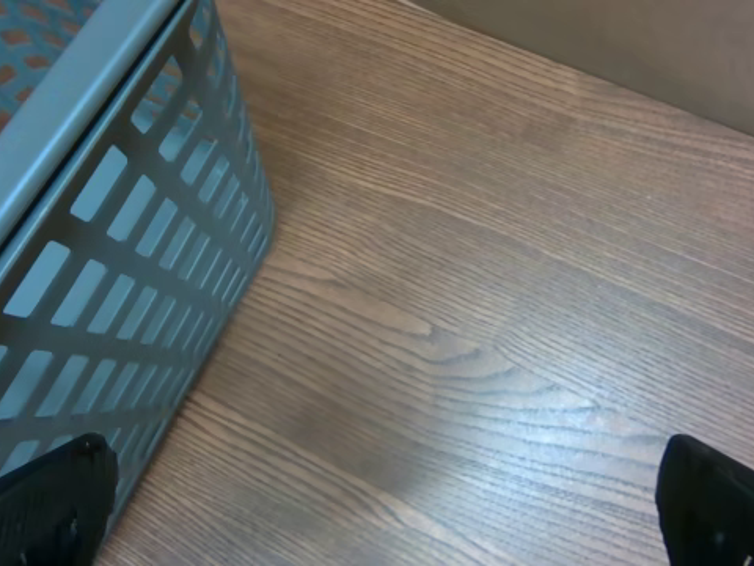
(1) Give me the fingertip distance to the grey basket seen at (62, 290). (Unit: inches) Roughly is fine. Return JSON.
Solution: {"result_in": 5}
